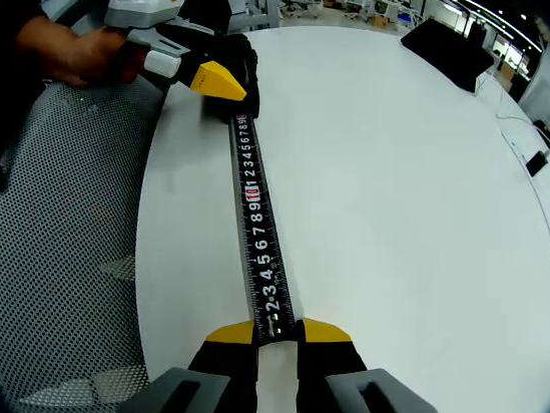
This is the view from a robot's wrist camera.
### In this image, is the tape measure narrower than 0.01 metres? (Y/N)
N

